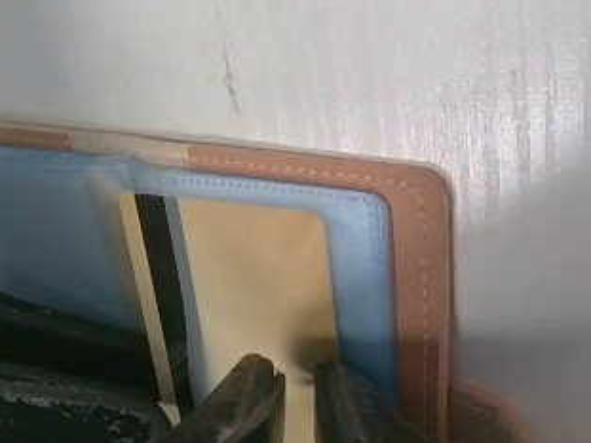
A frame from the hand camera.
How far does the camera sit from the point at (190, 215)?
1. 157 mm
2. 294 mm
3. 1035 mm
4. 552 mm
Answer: 1. 157 mm
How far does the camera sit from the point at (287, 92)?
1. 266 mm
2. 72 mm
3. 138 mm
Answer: 3. 138 mm
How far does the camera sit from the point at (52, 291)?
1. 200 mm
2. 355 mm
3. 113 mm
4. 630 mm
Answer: 1. 200 mm
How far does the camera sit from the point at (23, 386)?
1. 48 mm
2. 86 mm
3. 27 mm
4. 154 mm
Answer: 4. 154 mm
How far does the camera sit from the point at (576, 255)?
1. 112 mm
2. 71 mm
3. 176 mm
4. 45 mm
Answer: 1. 112 mm
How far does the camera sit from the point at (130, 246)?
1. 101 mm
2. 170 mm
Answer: 2. 170 mm
